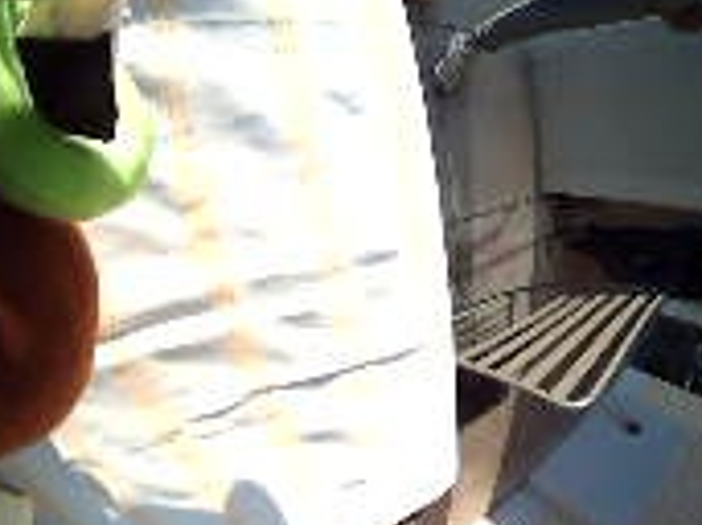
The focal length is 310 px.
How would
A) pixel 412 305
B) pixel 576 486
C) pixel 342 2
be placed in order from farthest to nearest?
pixel 576 486 → pixel 412 305 → pixel 342 2

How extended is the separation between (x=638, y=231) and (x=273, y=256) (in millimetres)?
1769

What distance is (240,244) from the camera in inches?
6.30

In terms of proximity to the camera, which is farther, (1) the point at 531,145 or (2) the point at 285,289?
(1) the point at 531,145

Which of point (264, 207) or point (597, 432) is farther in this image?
point (597, 432)

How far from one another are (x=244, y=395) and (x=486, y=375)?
0.340m

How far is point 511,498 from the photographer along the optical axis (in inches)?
99.36

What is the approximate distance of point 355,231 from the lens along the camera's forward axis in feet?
0.619

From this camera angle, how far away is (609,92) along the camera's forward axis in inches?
37.31

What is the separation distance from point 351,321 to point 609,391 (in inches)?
175.90

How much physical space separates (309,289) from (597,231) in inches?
71.16

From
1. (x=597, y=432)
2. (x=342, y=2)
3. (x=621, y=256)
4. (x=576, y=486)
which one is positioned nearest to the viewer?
(x=342, y=2)

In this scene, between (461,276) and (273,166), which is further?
(461,276)

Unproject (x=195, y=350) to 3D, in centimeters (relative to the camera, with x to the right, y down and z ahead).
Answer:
(-8.7, 5.0, 15.9)

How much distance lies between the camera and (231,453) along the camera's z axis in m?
0.181

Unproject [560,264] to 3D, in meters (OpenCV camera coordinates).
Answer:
(1.257, 0.026, 1.626)

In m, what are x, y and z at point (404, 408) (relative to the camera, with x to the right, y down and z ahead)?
(0.043, 0.120, 0.240)

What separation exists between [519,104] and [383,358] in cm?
152.4

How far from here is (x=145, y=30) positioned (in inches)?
4.41

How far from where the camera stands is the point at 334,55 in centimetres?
15.9

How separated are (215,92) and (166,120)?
0.029 meters

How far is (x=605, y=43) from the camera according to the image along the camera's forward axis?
0.857 metres

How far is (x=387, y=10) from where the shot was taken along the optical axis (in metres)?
0.165
